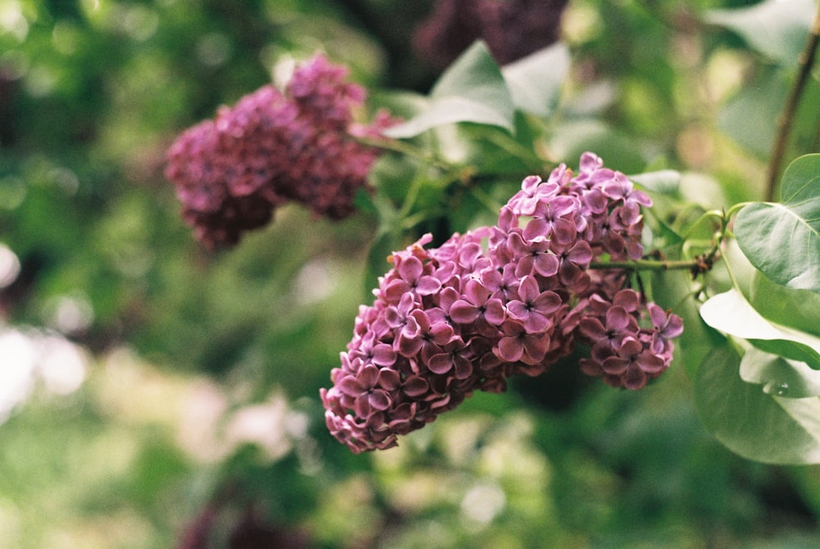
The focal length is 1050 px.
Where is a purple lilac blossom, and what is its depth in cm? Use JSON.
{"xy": [503, 308], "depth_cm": 37.0}
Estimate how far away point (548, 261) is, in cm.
37.3
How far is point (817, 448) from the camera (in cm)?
39.2
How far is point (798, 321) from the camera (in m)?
0.39
